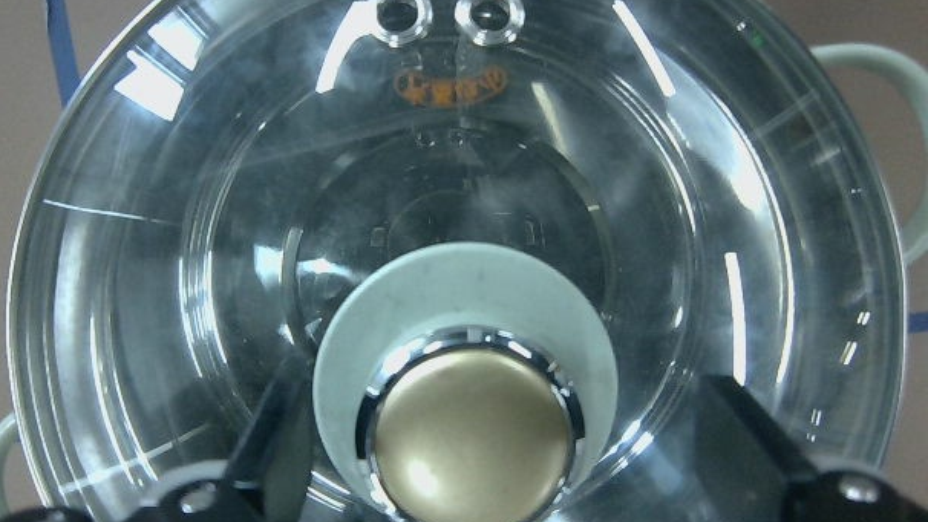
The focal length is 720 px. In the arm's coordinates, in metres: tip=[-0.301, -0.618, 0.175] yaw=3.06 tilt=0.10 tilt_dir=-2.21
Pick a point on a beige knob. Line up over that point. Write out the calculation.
Beige knob: pixel (470, 446)
Spot straight below the gripper: (501, 407)
Error right in the image ≈ -0.008 m
Error up in the image ≈ 0.001 m
Image right, in the arm's axes = (cos(yaw), sin(yaw)) = (cos(3.06), sin(3.06)) = (-0.997, 0.082)
Image up, in the arm's axes = (-sin(yaw), cos(yaw)) = (-0.082, -0.997)
Move = error right × image right + error up × image up = -0.008 × (-0.997, 0.082) + 0.001 × (-0.082, -0.997) = (0.008, -0.002) m
Target = tip + move = (-0.301, -0.618) + (0.008, -0.002) = (-0.293, -0.620) m
Distance to move = √(0.008² + (-0.002)²) = 0.008 m
Lined up to begin with (within 0.02 m)? 0.008 < 0.02, so yes
